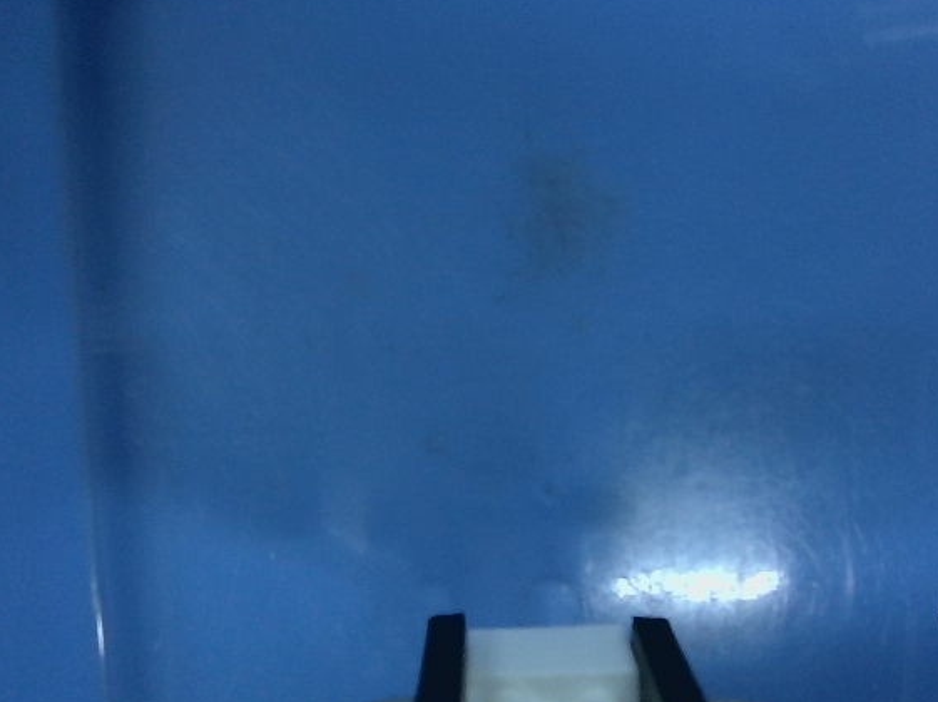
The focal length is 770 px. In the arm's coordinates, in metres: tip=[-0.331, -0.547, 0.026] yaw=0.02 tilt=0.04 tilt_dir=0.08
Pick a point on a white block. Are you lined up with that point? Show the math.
White block: pixel (552, 697)
Where the gripper would land: (555, 656)
Offset right in the picture ≈ -0.003 m
Offset up in the picture ≈ 0.003 m
Picture right, in the arm's axes = (cos(yaw), sin(yaw)) = (cos(0.02), sin(0.02)) = (1.000, 0.020)
Picture up, in the arm's axes = (-sin(yaw), cos(yaw)) = (-0.020, 1.000)
Move = offset right · picture right + offset up · picture up = -0.003 · (1.000, 0.020) + 0.003 · (-0.020, 1.000) = (-0.003, 0.003) m
New position = tip + move = (-0.331, -0.547) + (-0.003, 0.003) = (-0.334, -0.544) m
Distance to move = √((-0.003)² + 0.003²) = 0.004 m
Lined up (within 0.02 m)? 0.004 < 0.02, so yes
